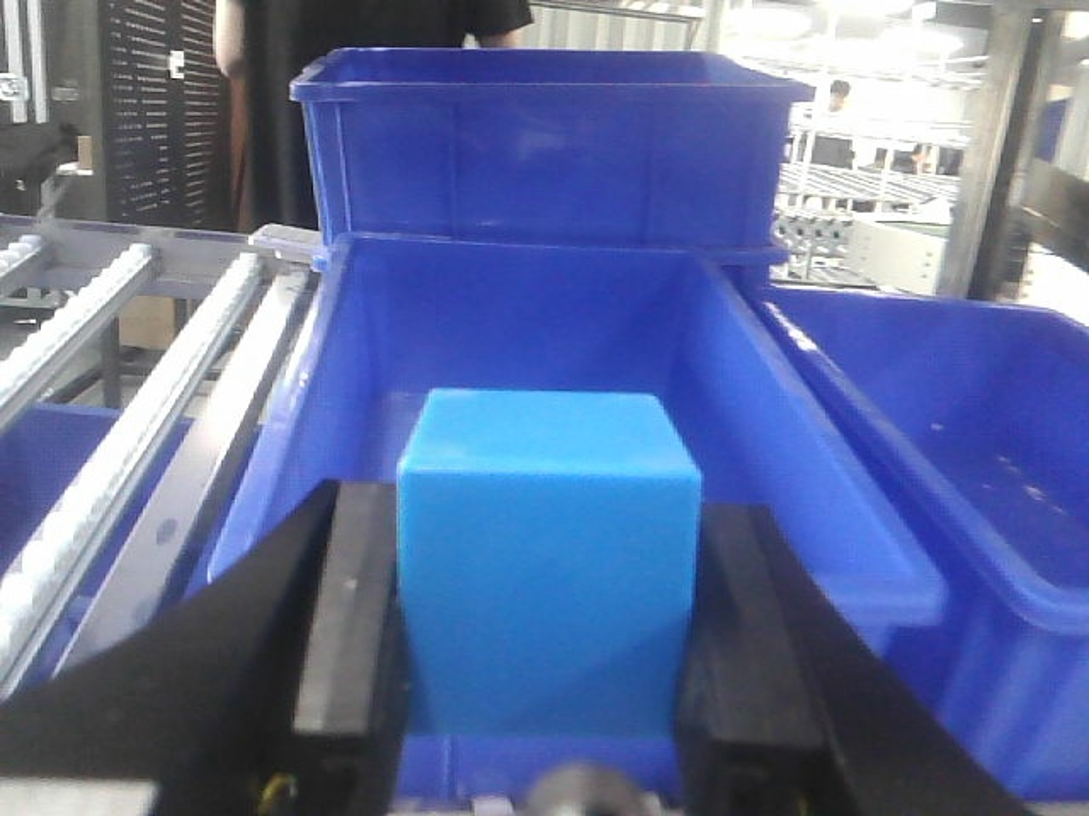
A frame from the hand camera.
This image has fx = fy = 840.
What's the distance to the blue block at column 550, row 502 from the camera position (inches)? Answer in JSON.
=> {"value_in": 3.8}
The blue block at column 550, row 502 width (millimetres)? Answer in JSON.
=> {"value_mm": 35}
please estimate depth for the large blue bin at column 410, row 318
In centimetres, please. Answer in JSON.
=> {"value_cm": 78.3}
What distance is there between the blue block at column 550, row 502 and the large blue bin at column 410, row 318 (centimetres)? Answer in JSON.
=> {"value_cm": 69.8}
